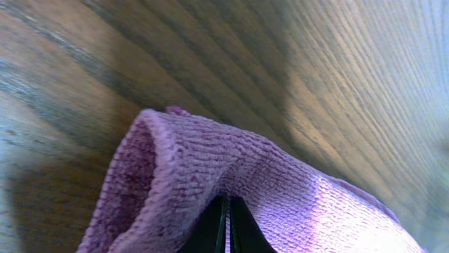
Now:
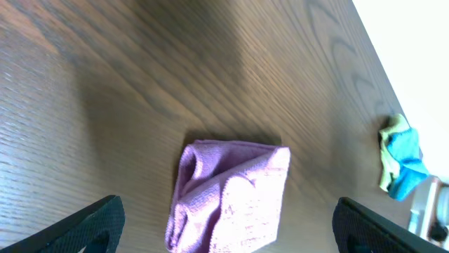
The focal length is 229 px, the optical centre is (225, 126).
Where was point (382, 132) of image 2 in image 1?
out of view
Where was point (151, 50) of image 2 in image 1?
out of view
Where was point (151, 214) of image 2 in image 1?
out of view
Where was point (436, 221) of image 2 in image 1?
out of view
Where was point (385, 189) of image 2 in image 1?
out of view
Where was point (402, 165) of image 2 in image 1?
out of view
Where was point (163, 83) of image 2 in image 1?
[109, 66]
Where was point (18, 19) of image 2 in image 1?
out of view
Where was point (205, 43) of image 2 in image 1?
out of view
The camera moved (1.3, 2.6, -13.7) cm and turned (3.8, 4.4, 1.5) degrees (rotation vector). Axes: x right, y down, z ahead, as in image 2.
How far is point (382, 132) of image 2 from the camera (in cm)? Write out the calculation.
Match in image 1: out of view, so can't triangulate
Estimated depth ≈ 53.1 cm
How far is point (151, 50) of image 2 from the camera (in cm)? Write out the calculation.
Match in image 1: out of view, so can't triangulate
Estimated depth ≈ 19.9 cm
